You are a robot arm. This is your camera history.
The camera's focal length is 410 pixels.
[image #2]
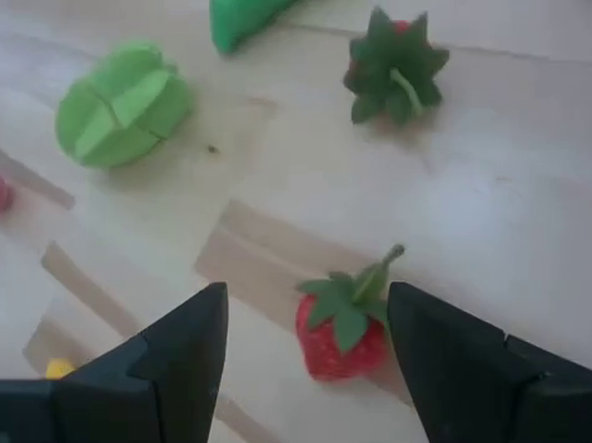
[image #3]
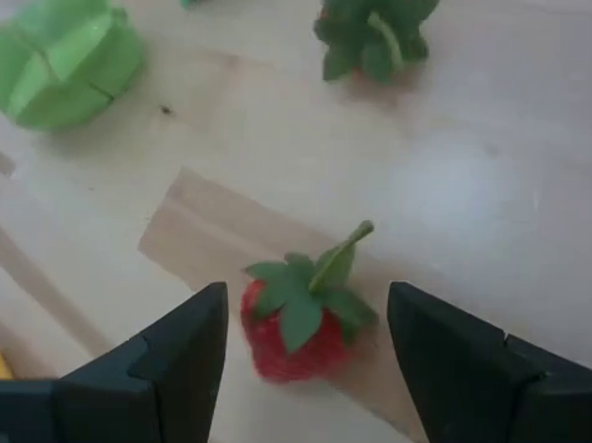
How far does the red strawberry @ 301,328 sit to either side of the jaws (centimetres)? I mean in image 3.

Left 0.4 cm

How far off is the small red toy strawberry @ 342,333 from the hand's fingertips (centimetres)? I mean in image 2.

1.7 cm

